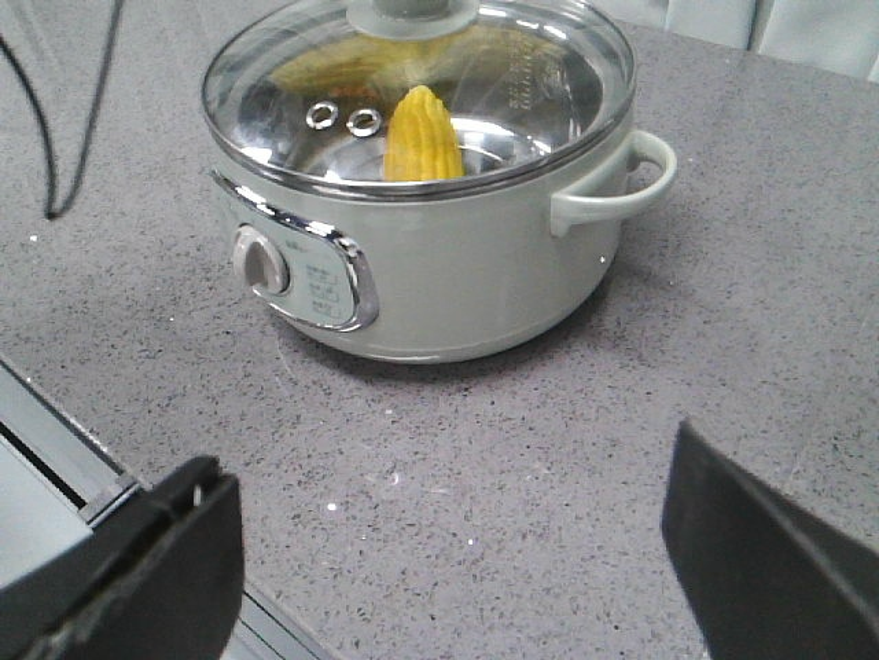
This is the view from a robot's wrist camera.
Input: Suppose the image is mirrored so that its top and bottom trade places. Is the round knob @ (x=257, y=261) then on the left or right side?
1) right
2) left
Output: 2)
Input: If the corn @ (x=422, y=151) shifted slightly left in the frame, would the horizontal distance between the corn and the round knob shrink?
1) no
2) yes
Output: 2)
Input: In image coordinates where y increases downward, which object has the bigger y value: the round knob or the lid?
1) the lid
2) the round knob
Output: 2)
